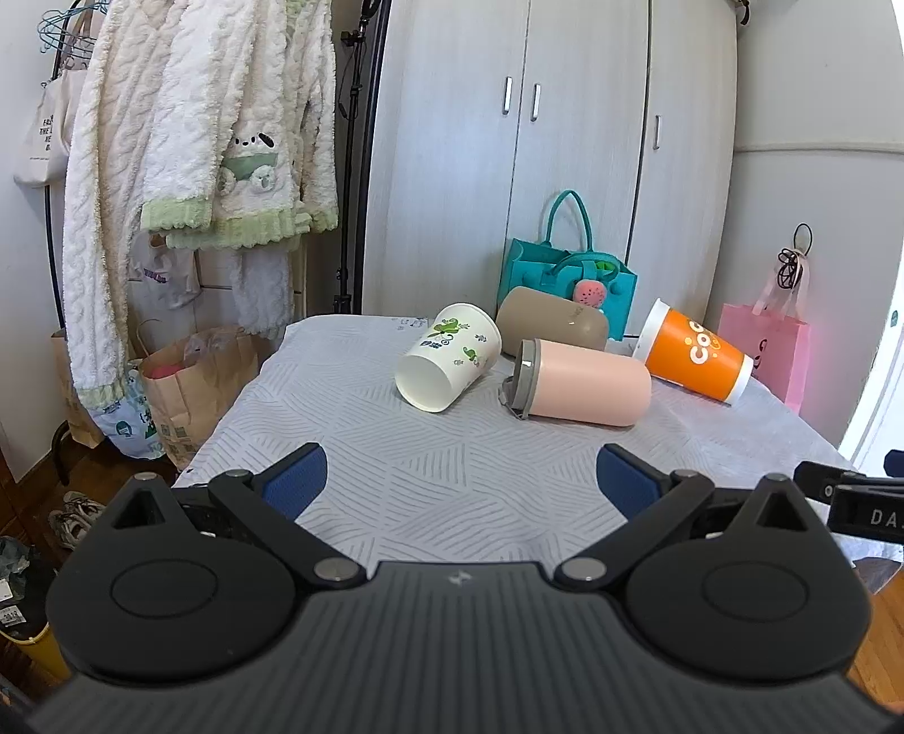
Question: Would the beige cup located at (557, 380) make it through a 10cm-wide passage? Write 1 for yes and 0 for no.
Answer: 1

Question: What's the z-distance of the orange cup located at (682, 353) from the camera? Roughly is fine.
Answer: About 0.41m

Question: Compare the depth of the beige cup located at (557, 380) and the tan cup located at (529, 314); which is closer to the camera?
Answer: The beige cup

